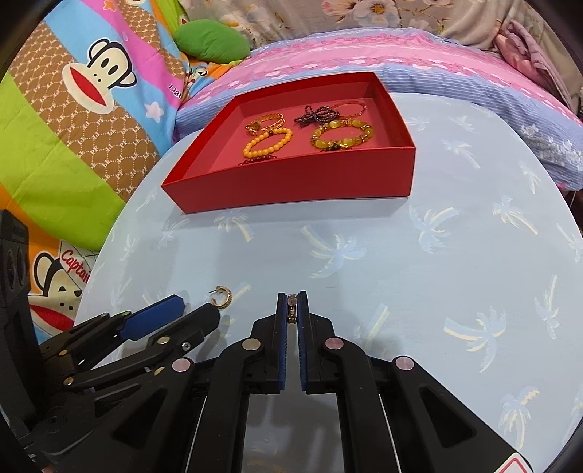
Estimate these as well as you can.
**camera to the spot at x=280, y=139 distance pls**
The depth is 278 millimetres.

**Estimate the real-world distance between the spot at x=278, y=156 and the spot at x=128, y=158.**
Roughly 322 millimetres.

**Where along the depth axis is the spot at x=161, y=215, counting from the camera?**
Approximately 264 millimetres.

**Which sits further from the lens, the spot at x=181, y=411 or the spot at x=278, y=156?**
The spot at x=278, y=156.

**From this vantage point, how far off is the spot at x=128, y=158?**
The camera is 331 millimetres from the spot at x=128, y=158.

